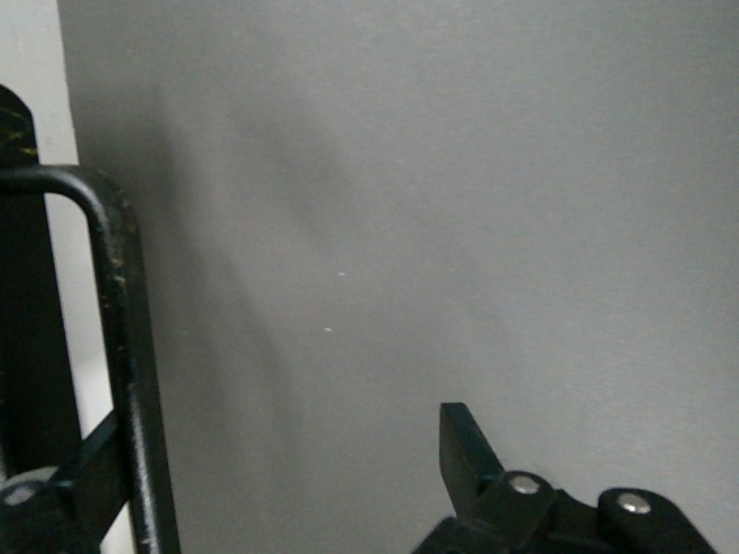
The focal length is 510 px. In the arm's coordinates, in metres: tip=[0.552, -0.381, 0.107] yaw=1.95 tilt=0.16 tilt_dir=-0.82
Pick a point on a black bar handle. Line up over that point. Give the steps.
Black bar handle: at (128, 359)
Spot straight below the gripper: (338, 329)
Offset right in the image ≈ -0.033 m
Offset up in the image ≈ 0.040 m (as if seen from straight overhead; perspective puts the point's pixel below the landing spot)
Image right, in the arm's axes = (cos(yaw), sin(yaw)) = (cos(1.95), sin(1.95)) = (-0.370, 0.929)
Image up, in the arm's axes = (-sin(yaw), cos(yaw)) = (-0.929, -0.370)
Move = offset right * image right + offset up * image up = -0.033 * (-0.370, 0.929) + 0.040 * (-0.929, -0.370) = (-0.025, -0.045) m
Target = tip + move = (0.552, -0.381) + (-0.025, -0.045) = (0.527, -0.426) m
Distance to move = sqrt((-0.025)^2 + (-0.045)^2) = 0.051 m
Already lined up (within 0.02 m)? 0.051 >= 0.02, so no
